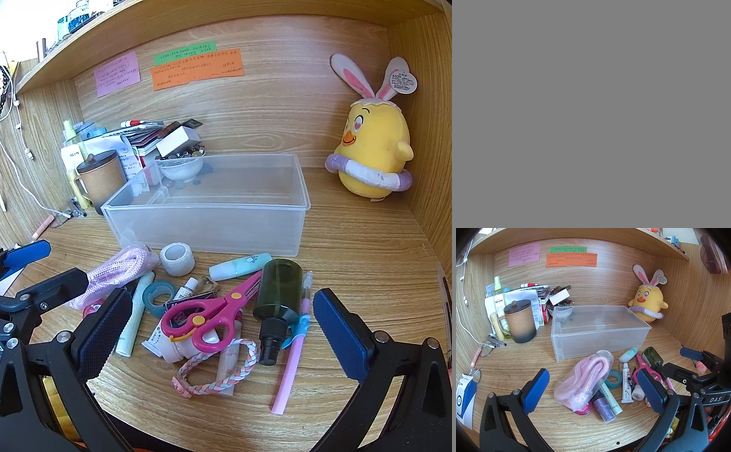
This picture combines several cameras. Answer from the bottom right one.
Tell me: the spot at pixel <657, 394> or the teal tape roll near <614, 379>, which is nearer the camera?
spot at pixel <657, 394>
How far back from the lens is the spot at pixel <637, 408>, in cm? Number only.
15.8
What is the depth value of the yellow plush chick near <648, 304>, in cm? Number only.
38.0
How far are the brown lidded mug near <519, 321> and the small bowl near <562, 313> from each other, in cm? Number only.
14.6
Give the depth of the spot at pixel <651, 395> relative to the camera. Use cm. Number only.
6.9
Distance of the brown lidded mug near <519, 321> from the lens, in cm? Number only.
23.3
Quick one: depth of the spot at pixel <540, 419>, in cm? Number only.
12.6
